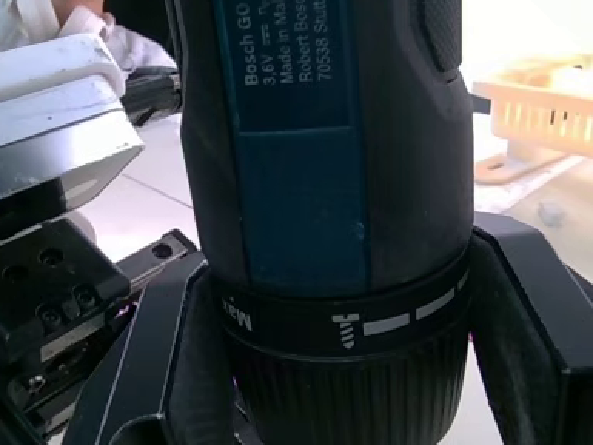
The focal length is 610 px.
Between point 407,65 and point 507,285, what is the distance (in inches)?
1.11

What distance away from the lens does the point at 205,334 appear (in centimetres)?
8.2

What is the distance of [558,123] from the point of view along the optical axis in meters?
0.470

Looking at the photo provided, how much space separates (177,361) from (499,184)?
51.4cm

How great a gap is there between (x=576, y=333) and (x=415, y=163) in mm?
25

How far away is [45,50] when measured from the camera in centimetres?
11.3

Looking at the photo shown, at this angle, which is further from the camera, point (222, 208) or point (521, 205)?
point (521, 205)

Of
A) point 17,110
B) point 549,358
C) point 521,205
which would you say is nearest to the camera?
point 549,358

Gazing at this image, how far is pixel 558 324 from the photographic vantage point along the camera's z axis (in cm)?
6.4

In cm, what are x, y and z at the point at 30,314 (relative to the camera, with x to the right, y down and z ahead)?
(-5.9, 2.1, 13.1)

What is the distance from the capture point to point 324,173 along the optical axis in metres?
0.068

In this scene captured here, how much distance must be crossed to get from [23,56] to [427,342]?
8.8 cm

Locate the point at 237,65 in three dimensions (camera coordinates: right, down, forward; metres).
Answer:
(-0.006, -0.017, 0.066)

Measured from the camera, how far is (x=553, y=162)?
521 millimetres

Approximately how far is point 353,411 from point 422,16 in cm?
5.2

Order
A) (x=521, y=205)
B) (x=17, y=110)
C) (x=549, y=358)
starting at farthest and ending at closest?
(x=521, y=205) → (x=17, y=110) → (x=549, y=358)

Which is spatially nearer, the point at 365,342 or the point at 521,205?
the point at 365,342

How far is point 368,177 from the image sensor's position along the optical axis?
0.224 feet

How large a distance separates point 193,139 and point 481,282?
0.042 m

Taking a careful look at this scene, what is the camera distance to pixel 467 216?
0.078 metres

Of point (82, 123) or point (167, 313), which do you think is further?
point (82, 123)

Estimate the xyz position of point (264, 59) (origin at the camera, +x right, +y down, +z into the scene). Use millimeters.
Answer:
(-4, -18, 65)

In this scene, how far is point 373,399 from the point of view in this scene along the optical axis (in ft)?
0.268
